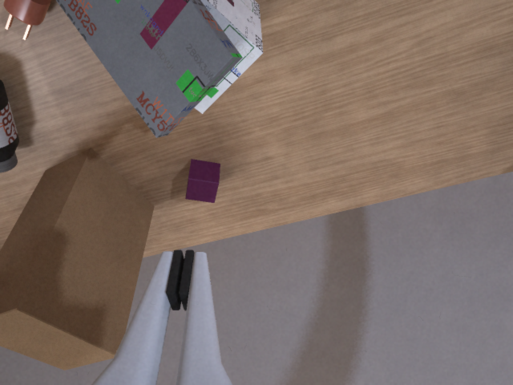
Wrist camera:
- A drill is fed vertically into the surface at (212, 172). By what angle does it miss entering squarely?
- about 90 deg
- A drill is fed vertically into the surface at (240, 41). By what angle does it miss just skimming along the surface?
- about 90 deg
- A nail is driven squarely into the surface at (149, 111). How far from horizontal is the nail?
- about 53 deg
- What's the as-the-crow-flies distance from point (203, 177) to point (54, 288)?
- about 17 centimeters
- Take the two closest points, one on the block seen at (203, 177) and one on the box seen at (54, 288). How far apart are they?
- about 6 centimeters
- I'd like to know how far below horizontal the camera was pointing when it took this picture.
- about 44 deg
